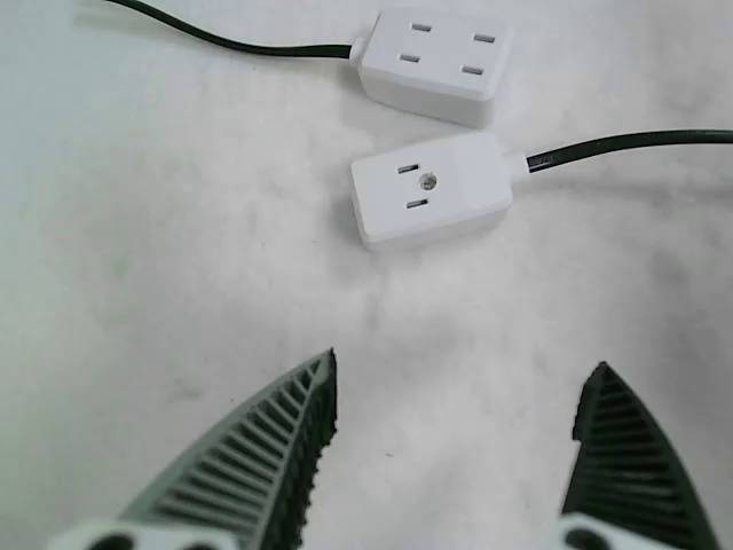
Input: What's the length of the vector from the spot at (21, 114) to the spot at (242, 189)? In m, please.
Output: I get 0.093 m.
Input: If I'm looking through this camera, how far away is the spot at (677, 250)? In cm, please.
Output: About 15.0 cm from the camera.
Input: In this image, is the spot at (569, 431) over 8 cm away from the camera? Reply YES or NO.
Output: YES
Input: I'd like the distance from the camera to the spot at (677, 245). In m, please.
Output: It's 0.150 m away.
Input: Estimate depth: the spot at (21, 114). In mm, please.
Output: I'd say 192 mm.
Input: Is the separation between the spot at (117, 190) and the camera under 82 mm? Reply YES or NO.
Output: NO
